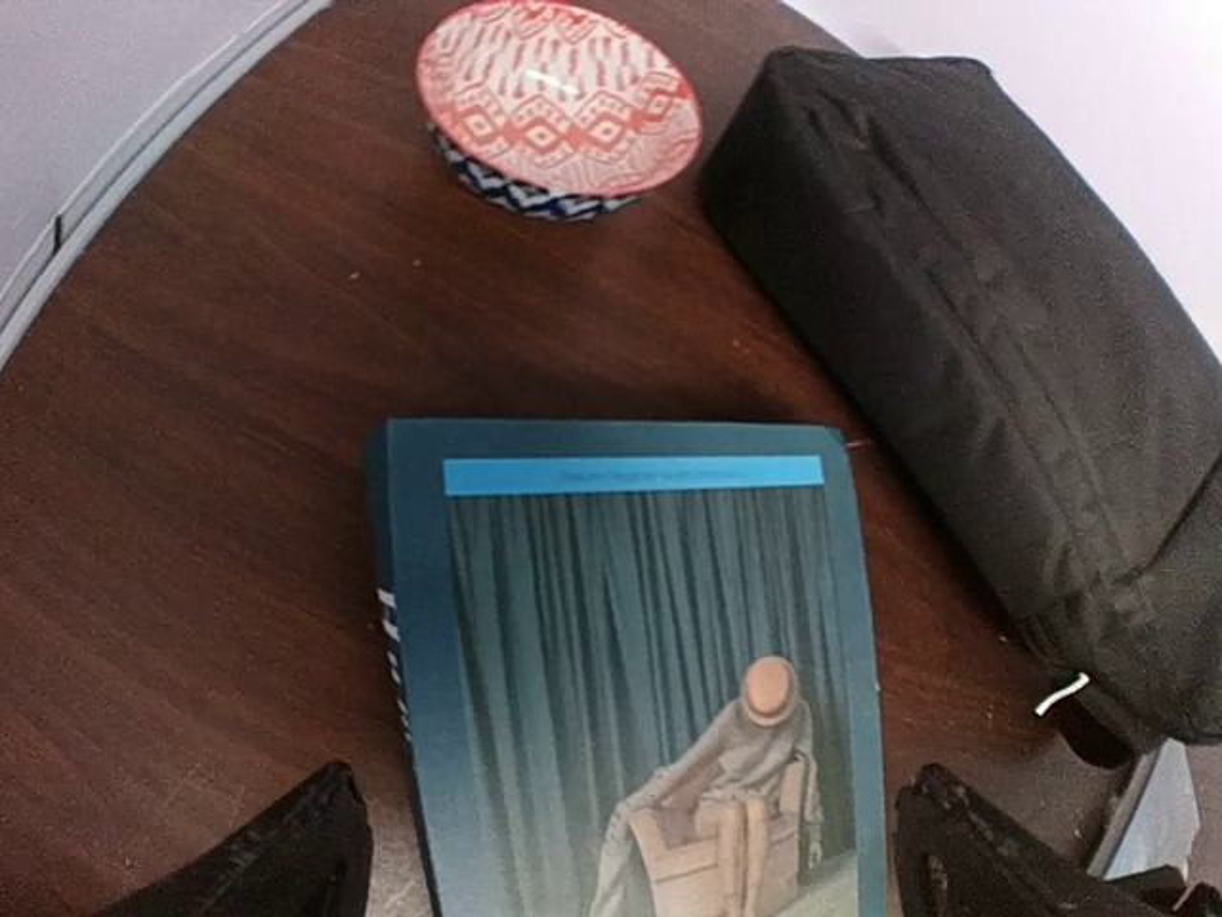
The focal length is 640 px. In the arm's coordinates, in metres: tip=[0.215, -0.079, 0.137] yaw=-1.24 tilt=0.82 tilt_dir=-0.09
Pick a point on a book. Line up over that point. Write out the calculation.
Book: pixel (625, 606)
Going straight down, the gripper lands at: (510, 747)
Offset right in the picture ≈ 0.035 m
Offset up in the picture ≈ 0.043 m
Picture right, in the arm's axes = (cos(yaw), sin(yaw)) = (cos(-1.24), sin(-1.24)) = (0.325, -0.946)
Picture up, in the arm's axes = (-sin(yaw), cos(yaw)) = (0.946, 0.325)
Move = offset right × picture right + offset up × picture up = 0.035 × (0.325, -0.946) + 0.043 × (0.946, 0.325) = (0.052, -0.019) m
Goal = tip + move = (0.215, -0.079) + (0.052, -0.019) = (0.267, -0.098) m
Length of the move = √(0.052² + (-0.019)²) = 0.055 m
Lined up to begin with (within 0.02 m)? 0.055 ≥ 0.02, so no
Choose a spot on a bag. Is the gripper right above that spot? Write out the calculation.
Bag: pixel (1012, 344)
Going straight down, the gripper lands at: (510, 747)
Offset right in the picture ≈ 0.174 m
Offset up in the picture ≈ 0.140 m
Picture right, in the arm's axes = (cos(yaw), sin(yaw)) = (cos(-1.24), sin(-1.24)) = (0.325, -0.946)
Picture up, in the arm's axes = (-sin(yaw), cos(yaw)) = (0.946, 0.325)
Move = offset right × picture right + offset up × picture up = 0.174 × (0.325, -0.946) + 0.140 × (0.946, 0.325) = (0.189, -0.119) m
Goal = tip + move = (0.215, -0.079) + (0.189, -0.119) = (0.404, -0.198) m
Length of the move = √(0.189² + (-0.119)²) = 0.223 m
Lined up (within 0.02 m)? 0.223 ≥ 0.02, so no
